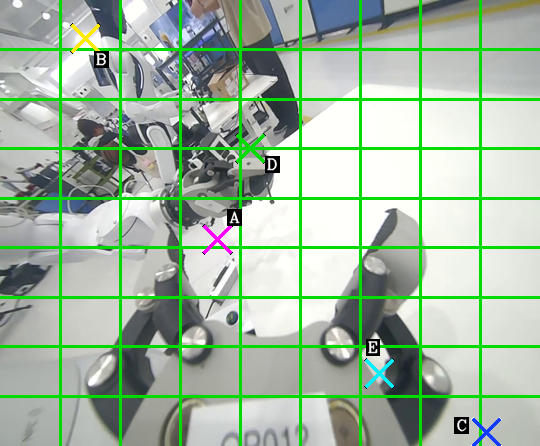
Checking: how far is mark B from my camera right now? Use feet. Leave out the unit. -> 13.0
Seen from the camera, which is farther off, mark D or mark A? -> mark D
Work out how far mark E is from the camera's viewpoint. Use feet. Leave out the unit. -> 0.7
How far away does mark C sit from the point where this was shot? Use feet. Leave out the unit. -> 0.5
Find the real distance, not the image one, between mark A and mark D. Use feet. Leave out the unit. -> 3.7
